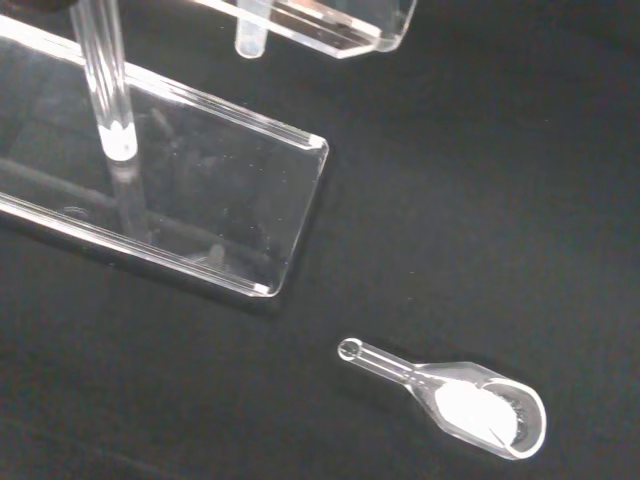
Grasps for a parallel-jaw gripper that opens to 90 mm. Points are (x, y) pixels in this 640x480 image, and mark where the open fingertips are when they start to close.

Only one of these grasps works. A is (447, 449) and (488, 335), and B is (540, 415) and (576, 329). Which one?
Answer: A

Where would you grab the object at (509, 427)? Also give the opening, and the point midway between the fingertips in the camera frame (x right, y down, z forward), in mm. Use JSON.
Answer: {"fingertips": [[452, 432], [483, 349]], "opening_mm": 45, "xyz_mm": [72, 73, 302]}

